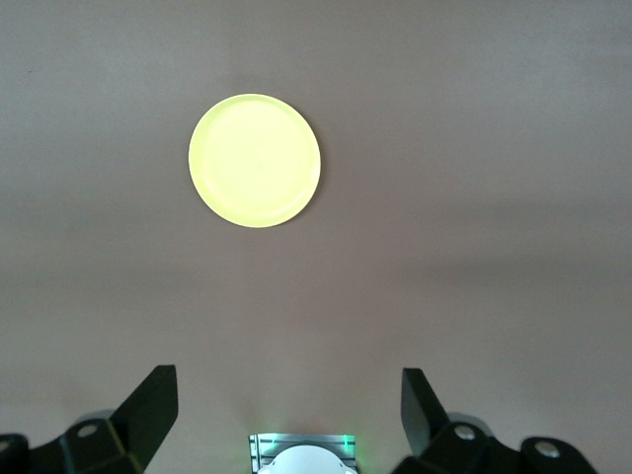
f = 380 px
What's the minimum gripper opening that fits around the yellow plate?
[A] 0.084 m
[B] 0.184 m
B
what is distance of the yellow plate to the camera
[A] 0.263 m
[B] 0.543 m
B
